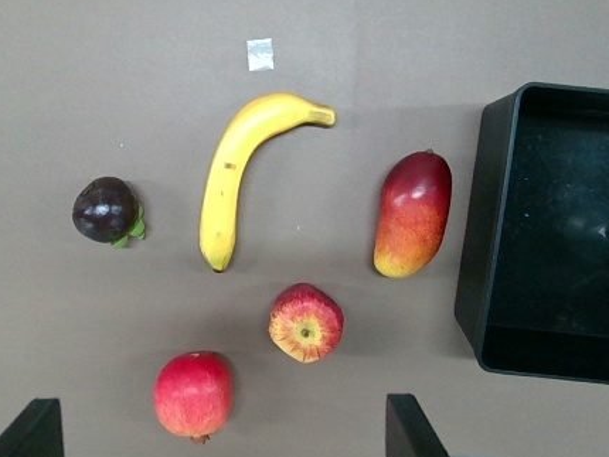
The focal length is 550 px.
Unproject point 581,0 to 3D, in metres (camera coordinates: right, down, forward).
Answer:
(0.260, -0.215, 0.523)

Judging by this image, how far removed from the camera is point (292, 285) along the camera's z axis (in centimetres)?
55.9

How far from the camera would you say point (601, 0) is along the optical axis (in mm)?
524

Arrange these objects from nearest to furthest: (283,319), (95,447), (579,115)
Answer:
(283,319)
(579,115)
(95,447)

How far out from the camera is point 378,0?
51.6cm

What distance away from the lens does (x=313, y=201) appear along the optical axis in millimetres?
546

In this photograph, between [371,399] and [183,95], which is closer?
[183,95]

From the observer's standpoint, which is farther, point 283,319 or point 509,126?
point 283,319

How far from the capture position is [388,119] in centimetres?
53.5

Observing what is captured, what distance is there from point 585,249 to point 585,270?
21 mm

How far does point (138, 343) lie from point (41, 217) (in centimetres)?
16.2

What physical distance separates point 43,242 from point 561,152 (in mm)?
522

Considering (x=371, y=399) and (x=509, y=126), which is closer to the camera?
(x=509, y=126)

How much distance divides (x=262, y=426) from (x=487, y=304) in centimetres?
26.7

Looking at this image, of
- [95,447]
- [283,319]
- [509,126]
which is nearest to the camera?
[509,126]

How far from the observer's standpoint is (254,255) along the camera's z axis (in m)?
0.552

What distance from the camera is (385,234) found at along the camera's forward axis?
1.676 feet

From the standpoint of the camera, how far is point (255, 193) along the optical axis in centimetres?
54.2

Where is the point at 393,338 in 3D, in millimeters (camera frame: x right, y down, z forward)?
(89, 112, 572)

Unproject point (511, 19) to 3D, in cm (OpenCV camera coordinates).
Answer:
(19.6, -19.9, 52.4)

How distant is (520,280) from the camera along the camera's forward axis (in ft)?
1.855

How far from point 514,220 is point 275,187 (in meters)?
0.237

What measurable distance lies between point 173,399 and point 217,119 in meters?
0.268
